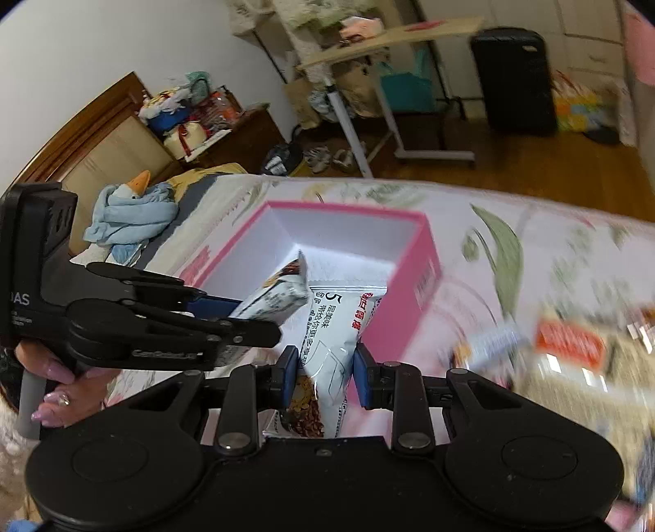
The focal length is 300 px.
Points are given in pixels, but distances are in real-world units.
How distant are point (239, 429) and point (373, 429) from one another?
282 millimetres

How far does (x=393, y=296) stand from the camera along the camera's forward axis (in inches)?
11.43

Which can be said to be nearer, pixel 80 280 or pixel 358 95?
pixel 80 280

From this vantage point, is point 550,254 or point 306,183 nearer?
point 550,254

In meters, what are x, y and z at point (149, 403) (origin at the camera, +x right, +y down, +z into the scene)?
(-0.049, 0.033, 0.071)

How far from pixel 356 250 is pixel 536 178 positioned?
1021mm

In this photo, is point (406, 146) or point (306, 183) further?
point (406, 146)

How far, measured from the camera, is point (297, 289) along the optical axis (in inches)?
8.05

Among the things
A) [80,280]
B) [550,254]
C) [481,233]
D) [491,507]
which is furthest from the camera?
[481,233]

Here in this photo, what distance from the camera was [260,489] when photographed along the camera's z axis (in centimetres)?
4.5

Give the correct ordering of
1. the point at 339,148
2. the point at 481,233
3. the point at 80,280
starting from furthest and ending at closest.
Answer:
the point at 339,148, the point at 481,233, the point at 80,280

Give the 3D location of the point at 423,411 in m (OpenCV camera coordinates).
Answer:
(0.025, 0.031, 0.069)

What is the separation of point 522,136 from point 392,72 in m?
0.729

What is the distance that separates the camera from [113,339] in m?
0.116

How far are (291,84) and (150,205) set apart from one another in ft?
3.861

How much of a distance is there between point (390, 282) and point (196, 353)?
0.190 meters

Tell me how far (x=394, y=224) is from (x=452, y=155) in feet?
3.474

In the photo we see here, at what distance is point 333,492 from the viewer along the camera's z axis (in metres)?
0.045

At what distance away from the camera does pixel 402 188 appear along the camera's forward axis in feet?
1.784

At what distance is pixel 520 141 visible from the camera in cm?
112.0

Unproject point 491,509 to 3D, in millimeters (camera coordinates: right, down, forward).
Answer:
(28, 37, 35)

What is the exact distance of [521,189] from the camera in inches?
38.08

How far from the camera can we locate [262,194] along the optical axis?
2.554ft
